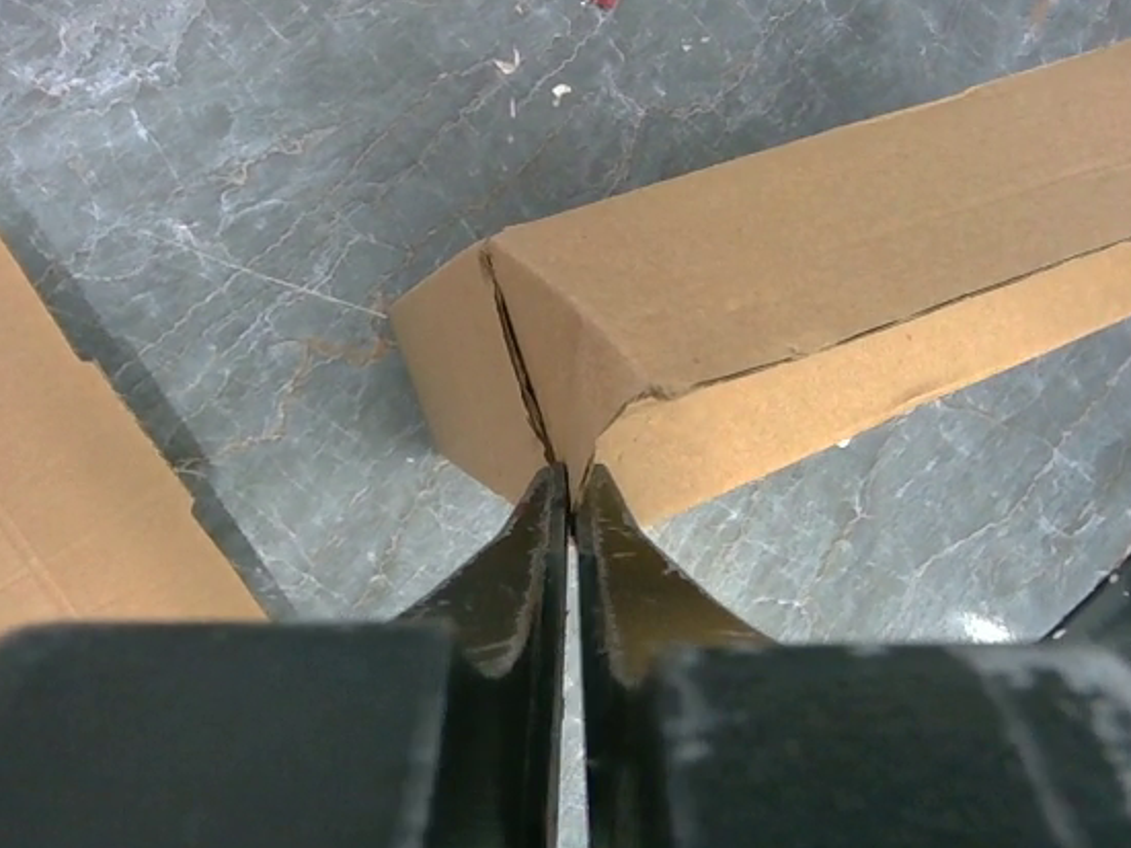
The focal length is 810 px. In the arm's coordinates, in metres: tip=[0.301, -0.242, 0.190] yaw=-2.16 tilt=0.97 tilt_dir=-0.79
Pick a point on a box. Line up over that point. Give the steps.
Box: pixel (879, 280)
Where the gripper would land: (455, 468)
Error right in the picture ≈ 0.061 m
Error up in the picture ≈ 0.040 m
Picture right, in the arm's axes = (cos(yaw), sin(yaw)) = (cos(-2.16), sin(-2.16)) = (-0.556, -0.831)
Picture up, in the arm's axes = (-sin(yaw), cos(yaw)) = (0.831, -0.556)
Move = error right * picture right + error up * picture up = 0.061 * (-0.556, -0.831) + 0.040 * (0.831, -0.556) = (-0.001, -0.073) m
New position = tip + move = (0.301, -0.242) + (-0.001, -0.073) = (0.300, -0.315) m
Length of the move = sqrt((-0.001)^2 + (-0.073)^2) = 0.073 m
Lined up before the move (within 0.02 m)? 0.073 >= 0.02, so no
